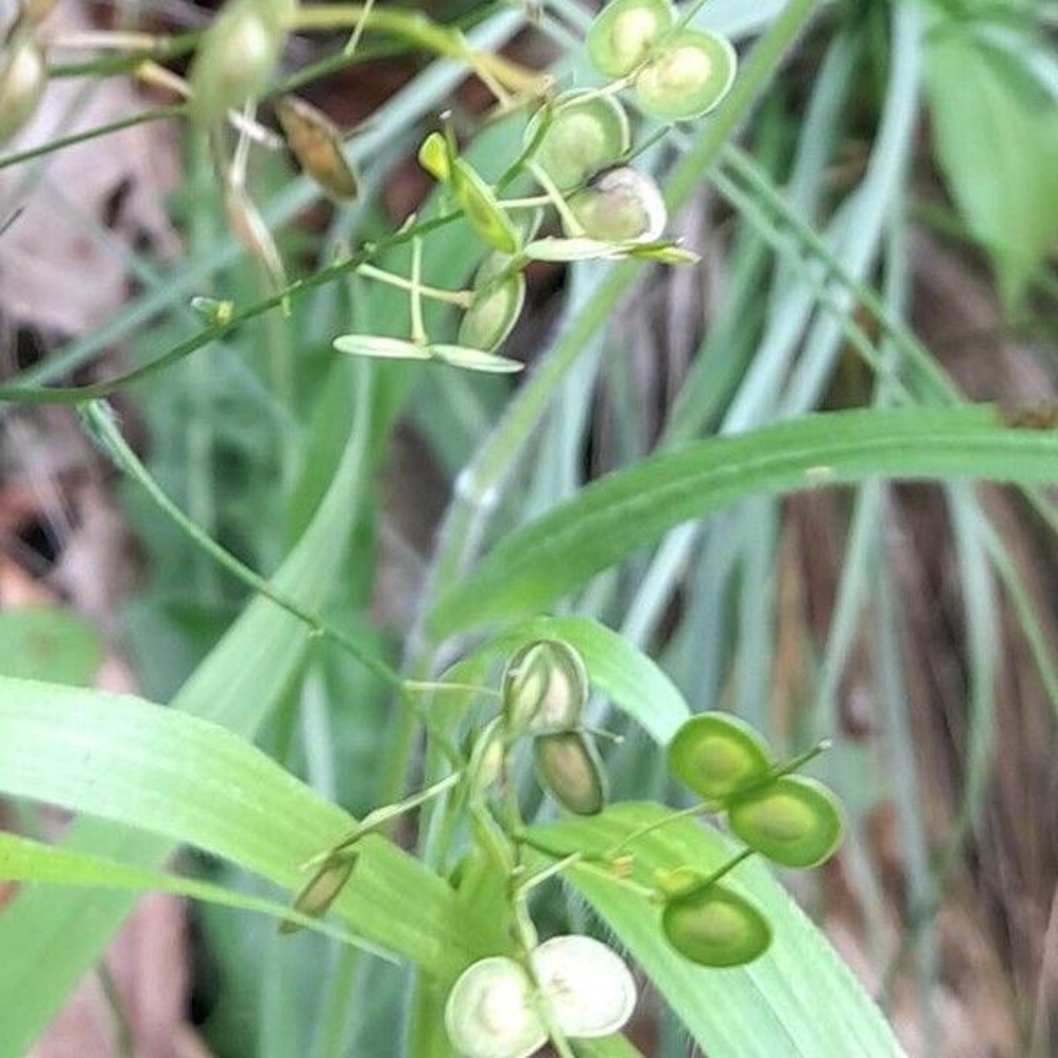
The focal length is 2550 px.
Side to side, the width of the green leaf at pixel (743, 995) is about 9 millimeters.
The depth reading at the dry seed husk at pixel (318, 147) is 143 millimeters.
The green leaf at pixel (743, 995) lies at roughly 137 millimeters from the camera.
